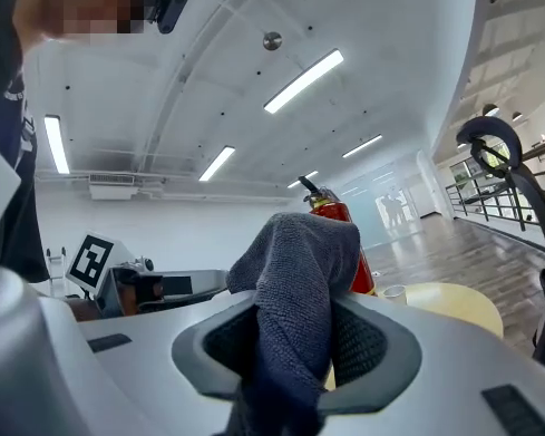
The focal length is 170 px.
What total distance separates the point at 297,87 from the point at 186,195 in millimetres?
3543

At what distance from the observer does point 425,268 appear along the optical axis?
183.0cm

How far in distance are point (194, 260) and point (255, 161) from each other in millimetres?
3244

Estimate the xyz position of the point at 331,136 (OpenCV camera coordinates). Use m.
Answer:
(1.761, -2.493, 4.571)

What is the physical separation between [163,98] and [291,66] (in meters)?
2.075

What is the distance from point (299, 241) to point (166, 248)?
14.281 feet

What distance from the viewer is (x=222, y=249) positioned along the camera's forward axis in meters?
4.517

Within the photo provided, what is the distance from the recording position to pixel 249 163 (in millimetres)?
5013

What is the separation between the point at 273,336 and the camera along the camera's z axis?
7.6cm

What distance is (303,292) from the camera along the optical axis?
3.12 inches

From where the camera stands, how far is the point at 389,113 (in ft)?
11.601

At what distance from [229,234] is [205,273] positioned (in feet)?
15.653

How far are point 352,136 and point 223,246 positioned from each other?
199.95 inches

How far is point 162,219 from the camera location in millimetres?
3717

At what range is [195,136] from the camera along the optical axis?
3.287 metres

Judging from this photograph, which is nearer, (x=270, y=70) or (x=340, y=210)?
(x=340, y=210)

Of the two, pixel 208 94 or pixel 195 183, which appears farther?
pixel 195 183

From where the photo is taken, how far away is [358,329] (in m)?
0.066

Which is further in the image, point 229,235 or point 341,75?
point 229,235

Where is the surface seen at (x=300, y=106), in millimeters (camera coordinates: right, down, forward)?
(548, -2410, 3160)

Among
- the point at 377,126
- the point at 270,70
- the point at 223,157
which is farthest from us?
the point at 377,126

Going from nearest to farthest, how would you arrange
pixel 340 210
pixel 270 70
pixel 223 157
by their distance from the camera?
pixel 340 210 → pixel 270 70 → pixel 223 157

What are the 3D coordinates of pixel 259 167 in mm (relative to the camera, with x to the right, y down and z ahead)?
(-462, -1646, 5417)
